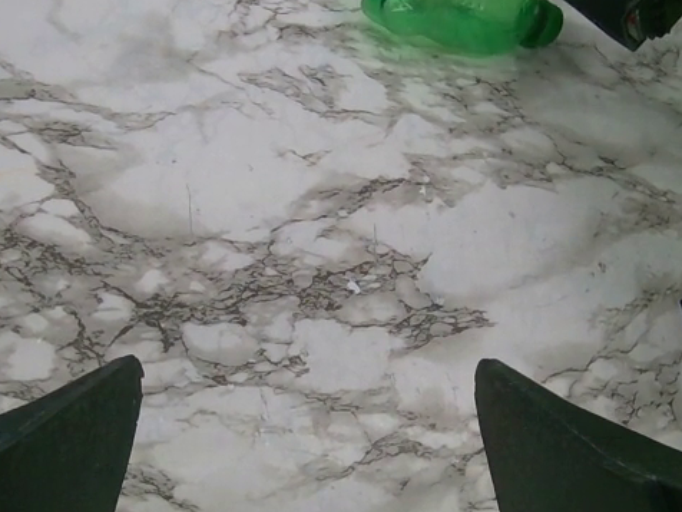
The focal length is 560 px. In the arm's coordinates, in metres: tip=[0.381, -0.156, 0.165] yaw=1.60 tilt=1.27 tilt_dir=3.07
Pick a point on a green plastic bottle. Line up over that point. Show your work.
Green plastic bottle: pixel (469, 0)
Going straight down, the gripper lands at: (231, 443)
Error right in the image ≈ 0.126 m
Error up in the image ≈ 0.273 m
Image right, in the arm's axes = (cos(yaw), sin(yaw)) = (cos(1.60), sin(1.60)) = (-0.029, 1.000)
Image up, in the arm's axes = (-sin(yaw), cos(yaw)) = (-1.000, -0.029)
Move = error right × image right + error up × image up = 0.126 × (-0.029, 1.000) + 0.273 × (-1.000, -0.029) = (-0.277, 0.118) m
Goal = tip + move = (0.381, -0.156) + (-0.277, 0.118) = (0.104, -0.038) m
Distance to move = √((-0.277)² + 0.118²) = 0.301 m
Lined up already (within 0.02 m)? 0.301 ≥ 0.02, so no
